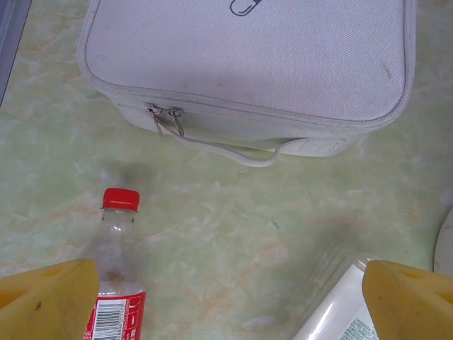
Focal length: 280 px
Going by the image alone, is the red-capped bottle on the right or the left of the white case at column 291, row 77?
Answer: left
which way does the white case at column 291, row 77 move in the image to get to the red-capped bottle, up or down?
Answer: down
